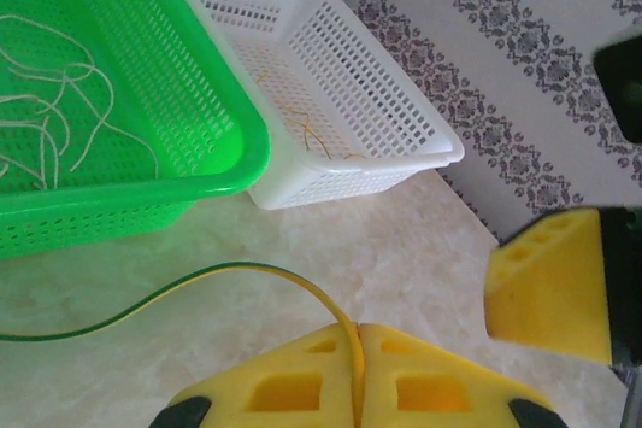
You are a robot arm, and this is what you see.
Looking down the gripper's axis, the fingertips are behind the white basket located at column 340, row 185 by 318 millimeters.
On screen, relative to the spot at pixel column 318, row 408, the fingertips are higher.
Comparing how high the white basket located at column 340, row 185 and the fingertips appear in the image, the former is higher.
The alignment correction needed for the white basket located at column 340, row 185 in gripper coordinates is 16 millimeters to the left and 127 millimeters down.
